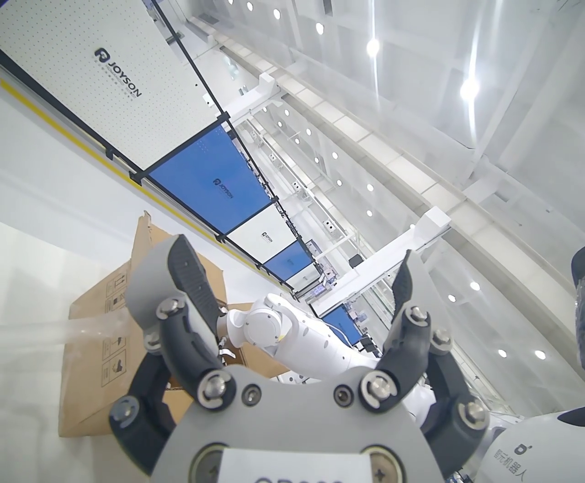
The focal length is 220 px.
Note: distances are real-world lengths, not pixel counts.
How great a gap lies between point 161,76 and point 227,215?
182.5 cm

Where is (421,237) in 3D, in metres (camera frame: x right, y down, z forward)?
(4.724, -0.148, 8.381)

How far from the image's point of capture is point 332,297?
8117 millimetres

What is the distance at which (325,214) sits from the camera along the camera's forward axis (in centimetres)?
1133.3

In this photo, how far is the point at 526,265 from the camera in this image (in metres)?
6.46

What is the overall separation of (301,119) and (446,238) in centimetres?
896.5

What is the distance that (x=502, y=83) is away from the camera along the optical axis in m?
5.73

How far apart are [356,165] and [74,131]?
10.22 m

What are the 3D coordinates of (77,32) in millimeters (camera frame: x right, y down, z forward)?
(-1500, -1413, 1266)

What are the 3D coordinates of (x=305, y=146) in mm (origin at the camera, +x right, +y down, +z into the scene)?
(352, -5295, 12058)

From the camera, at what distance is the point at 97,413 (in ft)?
0.88

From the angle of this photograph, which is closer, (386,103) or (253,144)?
(386,103)

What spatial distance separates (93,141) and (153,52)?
0.96m

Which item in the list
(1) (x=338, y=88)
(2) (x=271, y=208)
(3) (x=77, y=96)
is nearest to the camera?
(3) (x=77, y=96)

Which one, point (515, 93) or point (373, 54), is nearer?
point (515, 93)

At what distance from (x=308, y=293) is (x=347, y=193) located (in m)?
6.47

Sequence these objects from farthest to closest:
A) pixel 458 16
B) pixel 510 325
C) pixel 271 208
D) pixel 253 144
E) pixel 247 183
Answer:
1. pixel 253 144
2. pixel 510 325
3. pixel 458 16
4. pixel 271 208
5. pixel 247 183

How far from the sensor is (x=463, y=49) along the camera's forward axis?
585.1 cm

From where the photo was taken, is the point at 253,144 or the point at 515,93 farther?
the point at 253,144

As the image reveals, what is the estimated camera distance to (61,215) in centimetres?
116.5

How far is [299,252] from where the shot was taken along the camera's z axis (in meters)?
5.17

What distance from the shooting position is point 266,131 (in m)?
12.01

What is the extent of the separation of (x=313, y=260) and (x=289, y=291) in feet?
4.33
